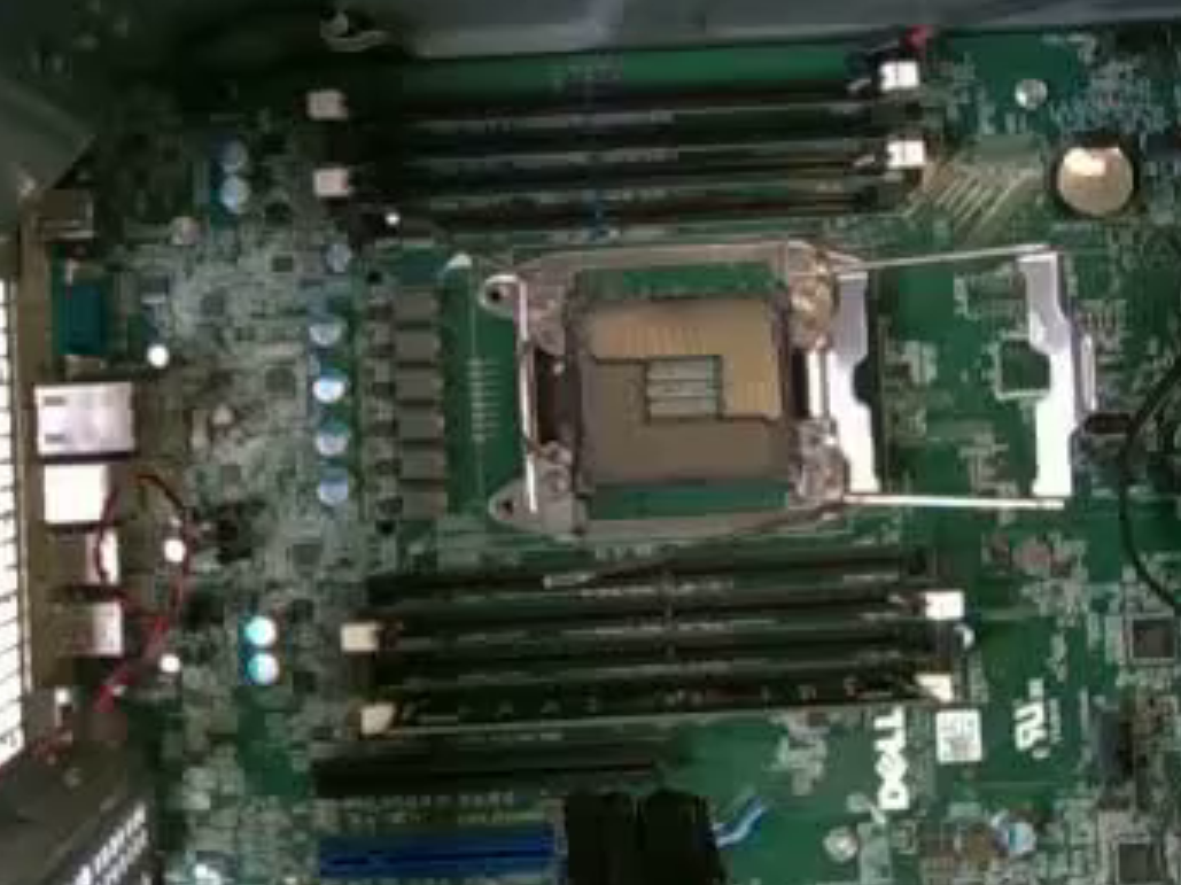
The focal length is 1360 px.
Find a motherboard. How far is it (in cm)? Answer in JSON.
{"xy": [538, 428], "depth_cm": 35.6}
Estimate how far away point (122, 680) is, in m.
0.35
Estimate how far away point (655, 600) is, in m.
0.35
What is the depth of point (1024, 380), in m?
0.36
